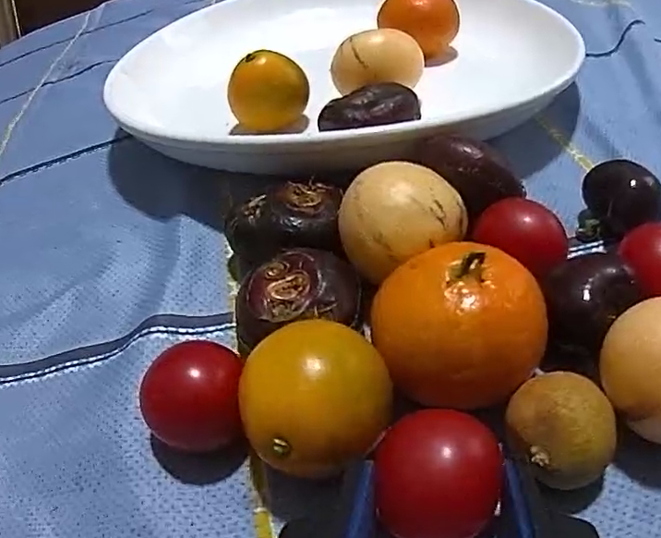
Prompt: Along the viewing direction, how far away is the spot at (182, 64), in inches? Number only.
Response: 13.0

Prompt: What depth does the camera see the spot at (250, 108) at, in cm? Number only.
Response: 24.8

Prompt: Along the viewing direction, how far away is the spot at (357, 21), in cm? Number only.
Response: 37.1

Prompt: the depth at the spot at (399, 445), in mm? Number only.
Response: 116

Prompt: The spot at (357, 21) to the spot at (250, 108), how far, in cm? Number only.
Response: 16.6

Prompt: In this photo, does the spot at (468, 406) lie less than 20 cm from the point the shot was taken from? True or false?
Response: True.

